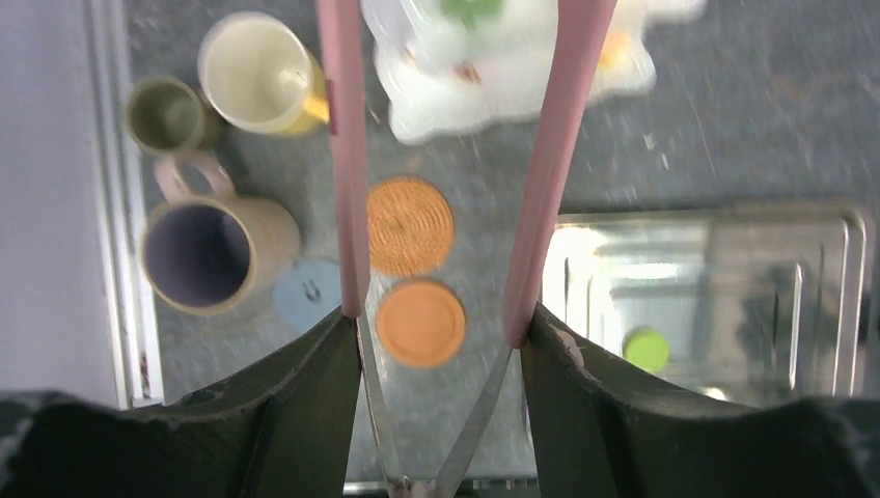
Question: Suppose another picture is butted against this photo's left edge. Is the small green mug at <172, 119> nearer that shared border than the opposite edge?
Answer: yes

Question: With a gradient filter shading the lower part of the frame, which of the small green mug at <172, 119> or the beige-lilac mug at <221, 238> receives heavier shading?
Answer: the beige-lilac mug

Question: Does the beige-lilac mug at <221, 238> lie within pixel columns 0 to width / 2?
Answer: yes

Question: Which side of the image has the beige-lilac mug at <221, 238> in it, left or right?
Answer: left

